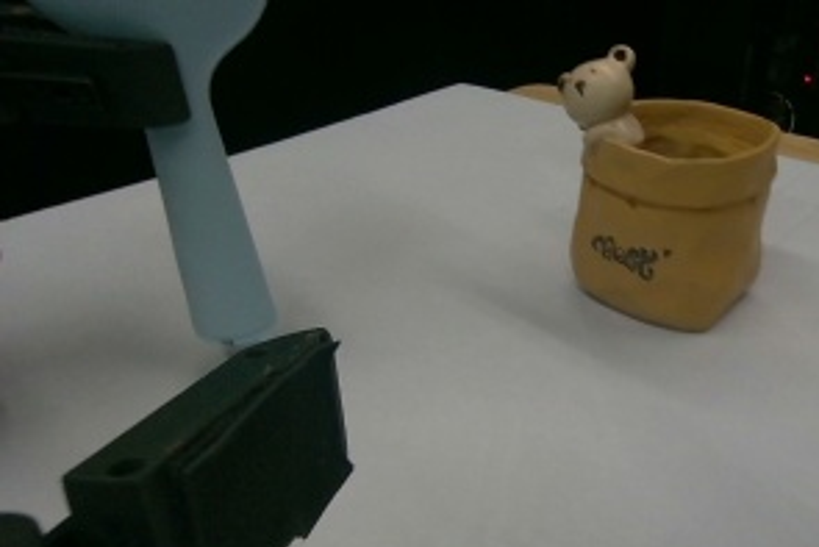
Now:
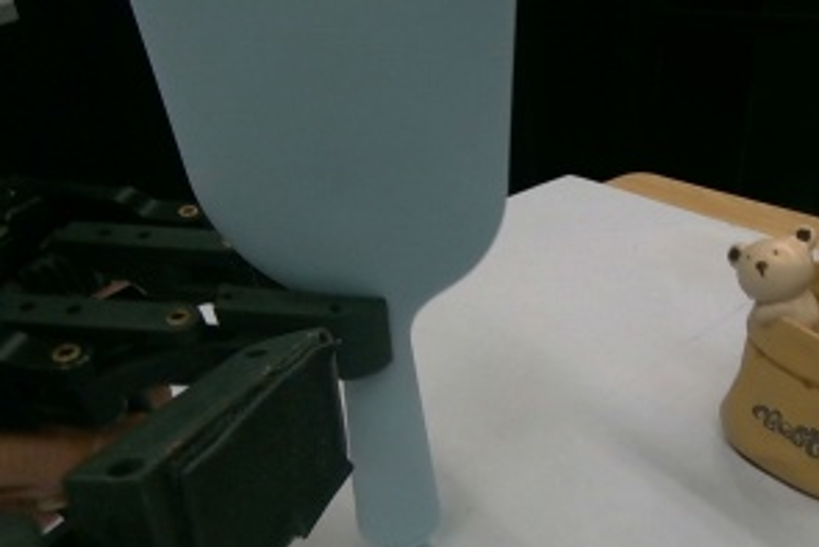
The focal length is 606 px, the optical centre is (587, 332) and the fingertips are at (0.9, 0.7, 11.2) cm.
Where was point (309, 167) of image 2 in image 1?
out of view
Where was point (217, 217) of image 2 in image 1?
out of view
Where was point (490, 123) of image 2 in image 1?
out of view
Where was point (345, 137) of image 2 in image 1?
out of view
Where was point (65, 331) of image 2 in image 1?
out of view
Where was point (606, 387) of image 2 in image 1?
[470, 251]
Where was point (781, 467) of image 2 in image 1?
[622, 298]
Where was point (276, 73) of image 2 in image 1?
out of view
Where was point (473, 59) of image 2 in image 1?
out of view
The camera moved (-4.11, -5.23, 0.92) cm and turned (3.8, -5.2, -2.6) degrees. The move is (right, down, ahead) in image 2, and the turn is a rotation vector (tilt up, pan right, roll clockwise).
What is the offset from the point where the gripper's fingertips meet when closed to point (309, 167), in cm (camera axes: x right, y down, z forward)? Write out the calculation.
In image 1: out of view, so can't triangulate
Depth by eye ≈ 13.0 cm
Right of the camera = (x − centre x) × depth ÷ focal length = (309 − 587) × 13.0 ÷ 606 = -6.0 cm
Down from the camera = (y − centre y) × depth ÷ focal length = (167 − 332) × 13.0 ÷ 606 = -3.5 cm
Offset = (right, down, depth) − fingertips = (-6.0, -3.5, 13.0) − (0.9, 0.7, 11.2) = (-6.9, -4.2, 1.8) cm
Between the fingers? no
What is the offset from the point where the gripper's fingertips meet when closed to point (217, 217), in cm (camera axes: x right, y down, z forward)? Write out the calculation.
In image 1: out of view, so can't triangulate
Depth by eye ≈ 14.0 cm
Right of the camera = (x − centre x) × depth ÷ focal length = (217 − 587) × 14.0 ÷ 606 = -8.5 cm
Down from the camera = (y − centre y) × depth ÷ focal length = (217 − 332) × 14.0 ÷ 606 = -2.7 cm
Offset = (right, down, depth) − fingertips = (-8.5, -2.7, 14.0) − (0.9, 0.7, 11.2) = (-9.4, -3.4, 2.8) cm
Between the fingers? no
